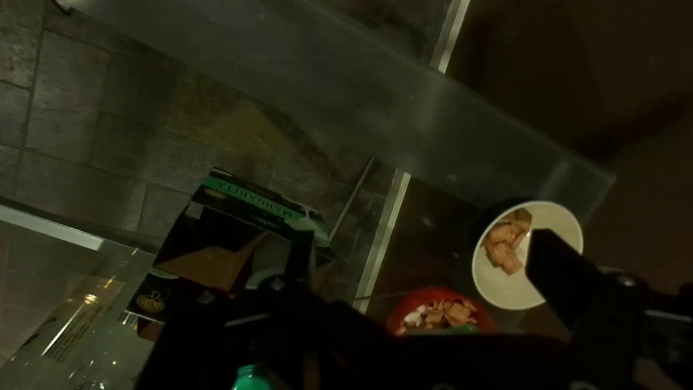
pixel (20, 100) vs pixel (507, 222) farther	Pixel (20, 100).
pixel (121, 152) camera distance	109.2 cm.
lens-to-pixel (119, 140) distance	108.1 cm.
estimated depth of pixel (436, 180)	41.9 cm.
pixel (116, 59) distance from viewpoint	101.8 cm.
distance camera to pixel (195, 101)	108.2 cm.
